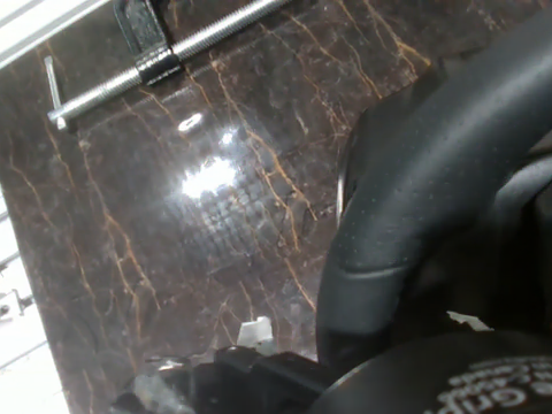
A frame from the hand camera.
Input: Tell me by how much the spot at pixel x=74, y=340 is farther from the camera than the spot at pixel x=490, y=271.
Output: Estimated 18.1 centimetres.
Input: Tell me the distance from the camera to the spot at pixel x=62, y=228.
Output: Around 46.8 centimetres.
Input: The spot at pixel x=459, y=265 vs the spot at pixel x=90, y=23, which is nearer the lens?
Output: The spot at pixel x=459, y=265 sits closer.
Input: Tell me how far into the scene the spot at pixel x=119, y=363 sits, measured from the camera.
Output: 41.7 centimetres.
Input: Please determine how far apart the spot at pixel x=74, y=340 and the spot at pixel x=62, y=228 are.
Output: Estimated: 10.2 centimetres.
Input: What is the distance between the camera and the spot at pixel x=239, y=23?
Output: About 47.9 centimetres.
